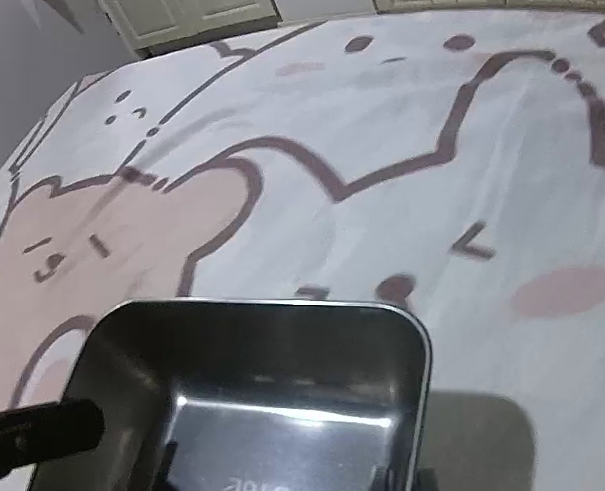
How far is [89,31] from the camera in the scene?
1069 millimetres

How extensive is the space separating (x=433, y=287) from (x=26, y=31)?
40.21 inches

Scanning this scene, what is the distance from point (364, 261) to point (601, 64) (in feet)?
0.748

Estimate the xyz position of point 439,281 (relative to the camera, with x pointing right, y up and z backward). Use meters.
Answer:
(0.067, -0.017, -0.263)

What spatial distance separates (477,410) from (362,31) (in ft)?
1.209

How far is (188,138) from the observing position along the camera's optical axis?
0.452 meters

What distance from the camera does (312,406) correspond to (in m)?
0.195

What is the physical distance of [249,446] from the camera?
0.195 meters

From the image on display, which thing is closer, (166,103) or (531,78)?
(531,78)

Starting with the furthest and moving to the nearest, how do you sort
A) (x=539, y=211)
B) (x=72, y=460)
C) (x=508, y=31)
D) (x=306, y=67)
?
(x=306, y=67) → (x=508, y=31) → (x=539, y=211) → (x=72, y=460)

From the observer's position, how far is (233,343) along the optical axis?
0.197 meters

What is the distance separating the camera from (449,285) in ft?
0.852

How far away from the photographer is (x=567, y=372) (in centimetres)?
20.8

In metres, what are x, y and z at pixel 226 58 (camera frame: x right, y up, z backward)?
(-0.082, 0.192, -0.535)

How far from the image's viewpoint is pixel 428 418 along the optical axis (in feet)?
0.720

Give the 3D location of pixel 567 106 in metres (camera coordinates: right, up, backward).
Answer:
(0.163, 0.096, -0.314)

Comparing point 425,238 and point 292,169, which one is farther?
point 292,169

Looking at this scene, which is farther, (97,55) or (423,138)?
(97,55)

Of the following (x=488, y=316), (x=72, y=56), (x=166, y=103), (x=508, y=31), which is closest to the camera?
(x=488, y=316)

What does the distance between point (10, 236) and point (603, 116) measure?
0.514m

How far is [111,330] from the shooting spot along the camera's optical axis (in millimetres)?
202

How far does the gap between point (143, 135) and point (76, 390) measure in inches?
13.71

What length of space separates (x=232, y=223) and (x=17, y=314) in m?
0.202
